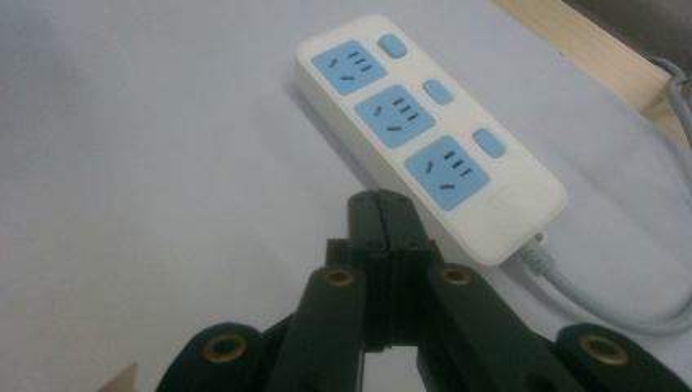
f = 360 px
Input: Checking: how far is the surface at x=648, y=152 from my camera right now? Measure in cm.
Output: Around 24.5 cm
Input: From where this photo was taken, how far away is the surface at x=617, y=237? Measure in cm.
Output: Around 21.3 cm
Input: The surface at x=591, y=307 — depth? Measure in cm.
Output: Around 17.5 cm
